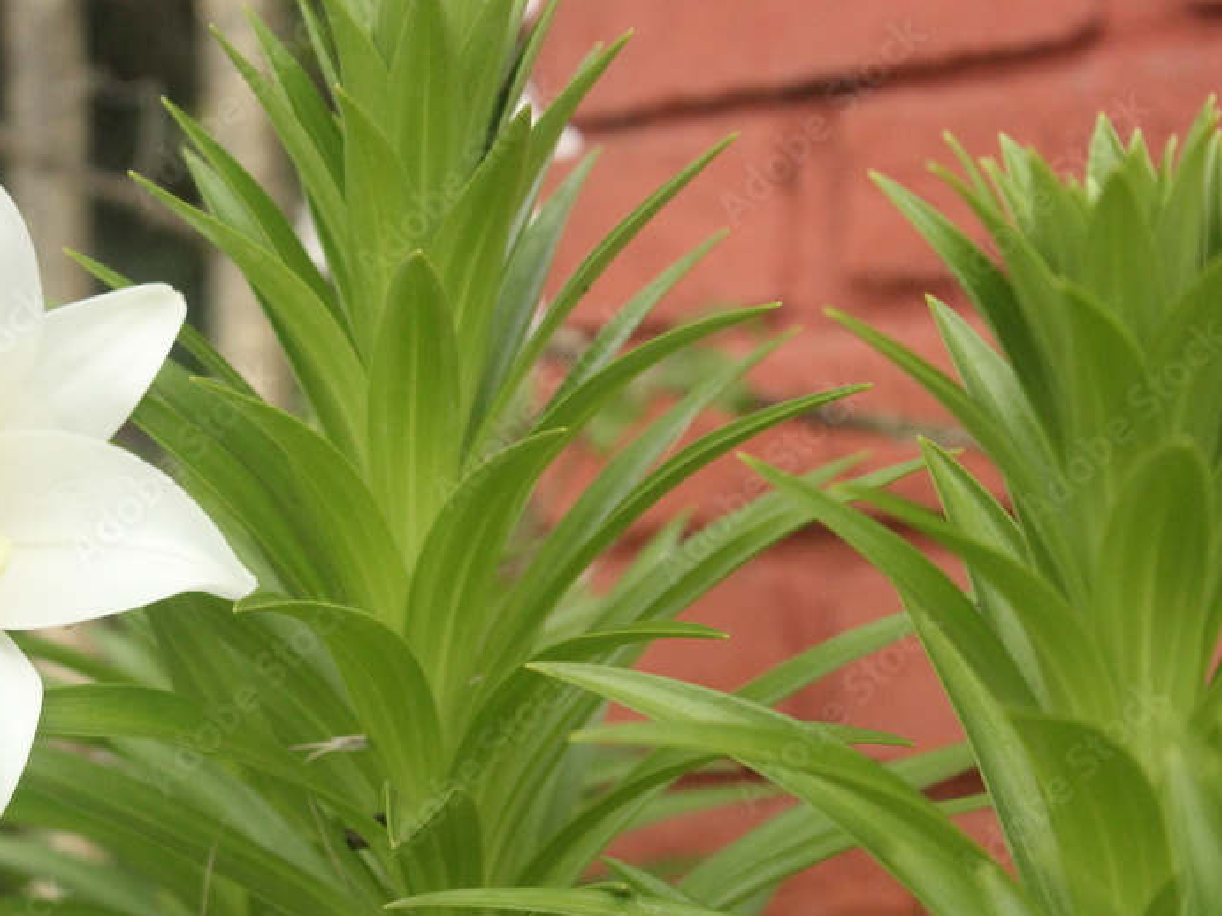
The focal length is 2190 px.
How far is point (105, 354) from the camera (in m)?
0.449
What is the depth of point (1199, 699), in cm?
41.0
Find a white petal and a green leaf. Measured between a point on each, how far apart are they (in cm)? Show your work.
White petal: at (61, 527), depth: about 44.2 cm
Green leaf: at (414, 405), depth: about 45.3 cm
Offset across the image: about 7.6 cm
Depth offset = 45.3 - 44.2 = 1.1 cm
Straight-line distance = sqrt(offset across the image^2 + depth offset^2) = sqrt(7.6^2 + 1.1^2) = 7.7 cm
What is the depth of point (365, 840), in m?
0.485
